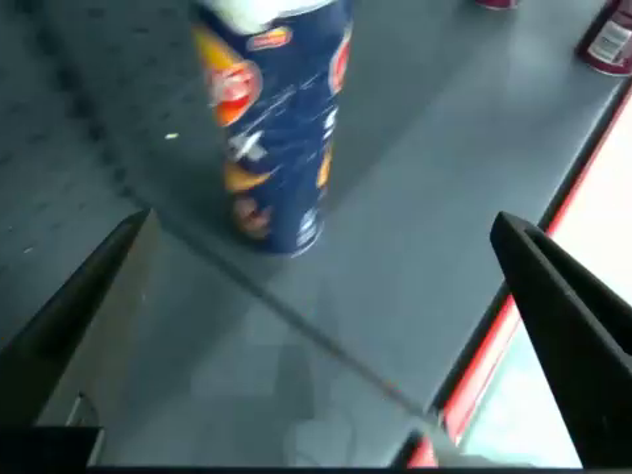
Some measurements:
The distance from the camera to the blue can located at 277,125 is 0.214 m.
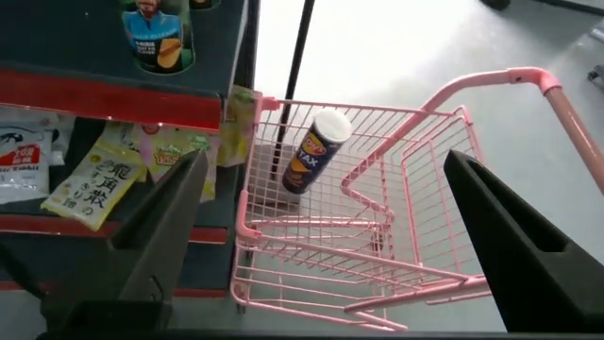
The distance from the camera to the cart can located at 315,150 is 0.550 m.
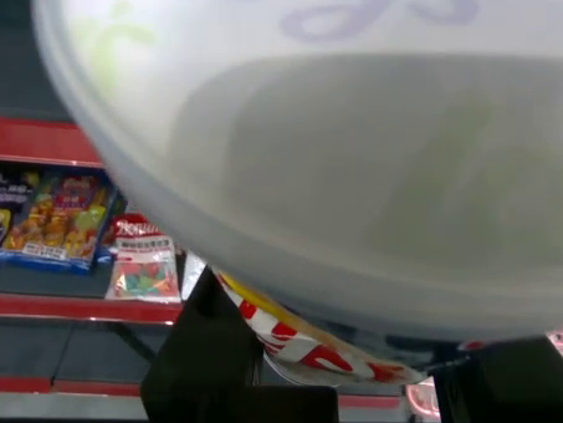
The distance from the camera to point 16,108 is 0.397 m.
